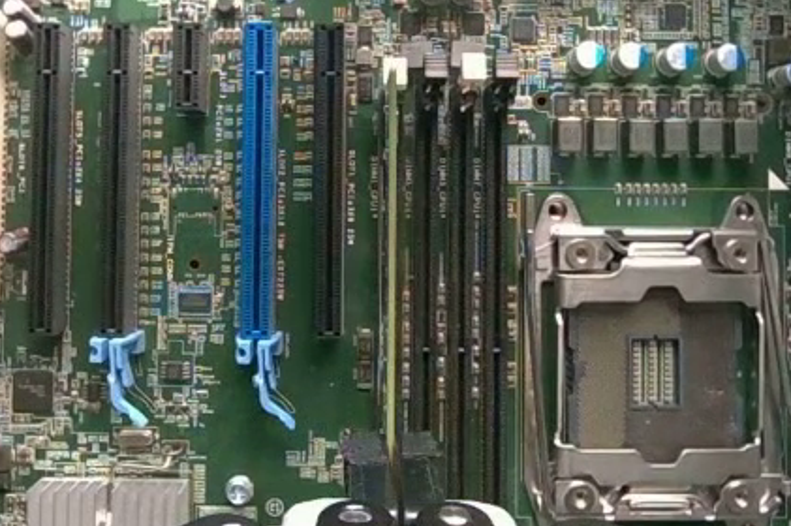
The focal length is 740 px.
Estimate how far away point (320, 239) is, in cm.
21.7
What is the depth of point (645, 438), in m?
0.22
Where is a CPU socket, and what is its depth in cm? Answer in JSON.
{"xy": [656, 361], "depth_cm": 21.8}
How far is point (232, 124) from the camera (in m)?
0.22
